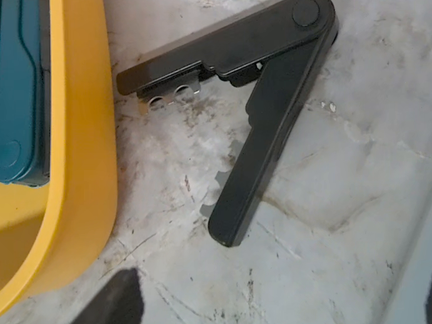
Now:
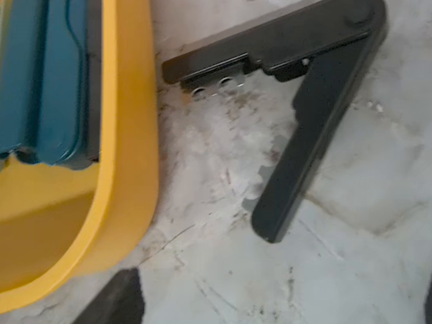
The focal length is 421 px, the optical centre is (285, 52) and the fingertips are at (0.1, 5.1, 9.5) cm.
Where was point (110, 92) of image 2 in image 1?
[59, 106]
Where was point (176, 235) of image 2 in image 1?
[137, 245]
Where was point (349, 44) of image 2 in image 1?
[300, 47]
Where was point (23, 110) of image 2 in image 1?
out of view
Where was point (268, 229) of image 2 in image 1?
[225, 234]
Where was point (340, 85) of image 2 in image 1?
[292, 87]
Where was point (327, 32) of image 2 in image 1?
[279, 35]
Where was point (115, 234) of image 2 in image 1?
[70, 249]
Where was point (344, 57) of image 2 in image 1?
[296, 60]
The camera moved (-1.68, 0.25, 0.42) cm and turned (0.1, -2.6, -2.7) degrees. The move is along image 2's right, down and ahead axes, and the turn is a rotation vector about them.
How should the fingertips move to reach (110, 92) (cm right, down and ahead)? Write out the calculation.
Same point in image 1: (59, 106)
Lens distortion: small
Corrected for the turn = (59, 106) rotated by (-0.1, 2.6, 2.7) degrees = (81, 95)
Parallax in x = 81 − 110 = -29 px
Pixels from centre = 81 − 285 = -204 px
Depth = (focal length × move right − pixels from centre × move ahead) / parallax = (421 × (-1.68) − (-204) × 0.42) / (-29) = (-707.28 − (-85.68)) / (-29) = -621.6 / (-29) = 21.4 cm
Right of the camera = (x − centre x) × depth / focal length = (110 − 285) × 21.4 / 421 = -8.9 cm
Down from the camera = (y − centre y) × depth / focal length = (92 − 52) × 21.4 / 421 = 2.0 cm
From the fingertips = (right, down, depth) − fingertips = (-8.9, 2.0, 21.4) − (0.1, 5.1, 9.5) = (-9.0, -3.1, 11.9) cm
Between the fingers? no
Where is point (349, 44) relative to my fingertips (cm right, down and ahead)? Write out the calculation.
Same point in image 1: (300, 47)
Lens distortion: small
Corrected for the turn = (300, 47) rotated by (-0.1, 2.6, 2.7) degrees = (319, 49)
Parallax in x = 319 − 349 = -30 px
Pixels from centre = 319 − 285 = 34 px
Depth = (focal length × move right − pixels from centre × move ahead) / parallax = (421 × (-1.68) − 34 × 0.42) / (-30) = (-707.28 − 14.28) / (-30) = -721.56 / (-30) = 24.1 cm
Right of the camera = (x − centre x) × depth / focal length = (349 − 285) × 24.1 / 421 = 3.7 cm
Down from the camera = (y − centre y) × depth / focal length = (44 − 52) × 24.1 / 421 = -0.5 cm
From the fingertips = (right, down, depth) − fingertips = (3.7, -0.5, 24.1) − (0.1, 5.1, 9.5) = (3.6, -5.6, 14.6) cm
Between the fingers? no
